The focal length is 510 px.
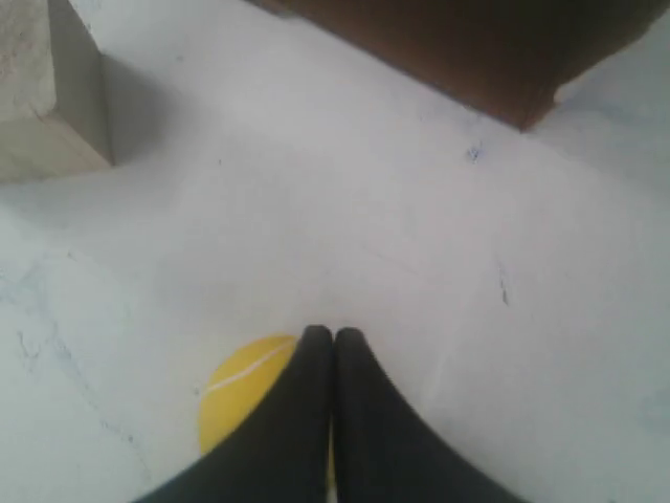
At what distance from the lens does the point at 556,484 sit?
224 millimetres

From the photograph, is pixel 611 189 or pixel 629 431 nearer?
pixel 629 431

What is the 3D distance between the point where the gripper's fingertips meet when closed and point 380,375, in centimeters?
2.8

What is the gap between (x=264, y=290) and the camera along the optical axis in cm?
22.6

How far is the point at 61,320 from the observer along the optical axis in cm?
21.5

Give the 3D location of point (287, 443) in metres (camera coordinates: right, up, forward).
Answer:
(-0.006, -0.029, 0.071)

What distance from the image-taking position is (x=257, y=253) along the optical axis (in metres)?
0.229

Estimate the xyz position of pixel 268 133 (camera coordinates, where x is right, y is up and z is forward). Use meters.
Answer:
(-0.030, 0.045, 0.240)

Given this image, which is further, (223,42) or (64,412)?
(223,42)

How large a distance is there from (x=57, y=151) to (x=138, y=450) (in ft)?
0.399

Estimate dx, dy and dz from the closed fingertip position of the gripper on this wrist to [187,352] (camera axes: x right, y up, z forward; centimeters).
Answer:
(-6.1, -2.0, 9.8)

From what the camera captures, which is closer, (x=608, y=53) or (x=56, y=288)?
(x=608, y=53)

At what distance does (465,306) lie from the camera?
0.235m

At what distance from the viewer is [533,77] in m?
0.212

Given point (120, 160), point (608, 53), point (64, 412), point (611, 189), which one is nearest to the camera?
point (608, 53)

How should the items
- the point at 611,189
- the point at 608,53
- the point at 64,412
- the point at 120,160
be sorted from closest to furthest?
the point at 608,53 < the point at 64,412 < the point at 120,160 < the point at 611,189

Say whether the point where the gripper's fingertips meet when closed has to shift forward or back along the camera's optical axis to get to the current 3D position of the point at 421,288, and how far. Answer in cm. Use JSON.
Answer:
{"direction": "forward", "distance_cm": 11.4}

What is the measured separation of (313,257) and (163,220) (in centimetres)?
6.8

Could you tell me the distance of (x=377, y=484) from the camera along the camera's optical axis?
0.062 metres

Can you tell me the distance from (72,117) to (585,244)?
0.740 ft

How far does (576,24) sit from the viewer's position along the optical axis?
0.177m

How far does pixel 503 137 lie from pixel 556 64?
0.189 feet

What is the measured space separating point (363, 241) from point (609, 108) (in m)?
0.144

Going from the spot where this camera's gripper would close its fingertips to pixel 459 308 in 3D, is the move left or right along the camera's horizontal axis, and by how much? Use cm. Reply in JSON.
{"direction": "right", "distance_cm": 5.7}

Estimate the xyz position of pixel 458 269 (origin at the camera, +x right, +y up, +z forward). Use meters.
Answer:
(0.057, -0.019, 0.237)

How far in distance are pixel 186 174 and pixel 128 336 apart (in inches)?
2.91

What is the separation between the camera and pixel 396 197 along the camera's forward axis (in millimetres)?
241
